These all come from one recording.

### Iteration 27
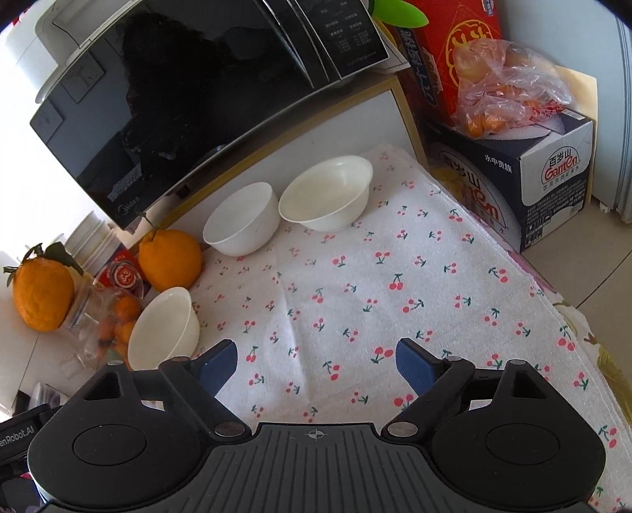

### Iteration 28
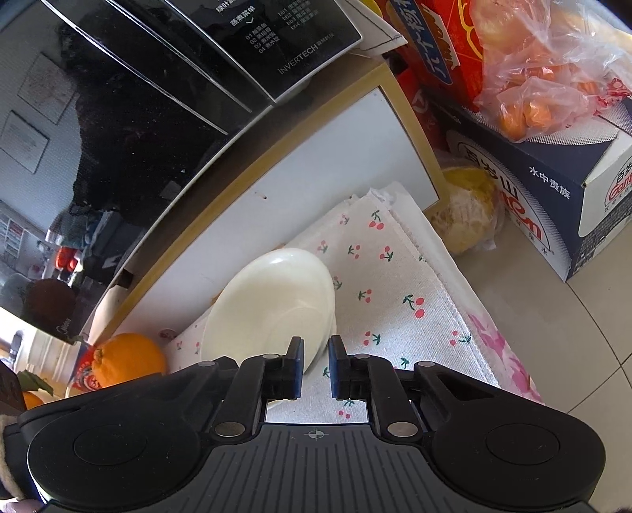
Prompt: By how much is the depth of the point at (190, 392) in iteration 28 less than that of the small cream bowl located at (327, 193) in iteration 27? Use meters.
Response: 0.285 meters.

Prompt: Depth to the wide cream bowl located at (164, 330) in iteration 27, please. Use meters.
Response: Roughly 0.338 meters.

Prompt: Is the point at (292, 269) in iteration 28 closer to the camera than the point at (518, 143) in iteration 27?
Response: Yes.

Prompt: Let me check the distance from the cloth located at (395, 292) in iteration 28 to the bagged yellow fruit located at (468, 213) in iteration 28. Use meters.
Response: Roughly 0.309 meters.

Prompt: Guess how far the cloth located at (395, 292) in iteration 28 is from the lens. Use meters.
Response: Roughly 0.194 meters.

